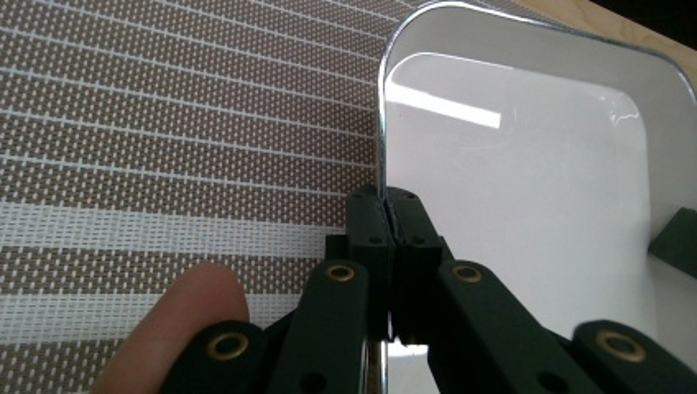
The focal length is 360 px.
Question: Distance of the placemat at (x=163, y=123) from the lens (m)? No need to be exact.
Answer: Close to 0.11 m.

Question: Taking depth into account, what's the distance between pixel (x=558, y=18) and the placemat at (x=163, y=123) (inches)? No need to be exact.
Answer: Straight line: 10 in.

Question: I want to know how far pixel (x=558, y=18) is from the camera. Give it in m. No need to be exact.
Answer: Estimated at 0.24 m.

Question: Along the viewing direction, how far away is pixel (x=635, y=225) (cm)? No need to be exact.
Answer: The depth is 15 cm.

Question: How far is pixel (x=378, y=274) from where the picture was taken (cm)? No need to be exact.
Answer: About 8 cm.

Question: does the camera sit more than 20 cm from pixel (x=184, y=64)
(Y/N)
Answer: N

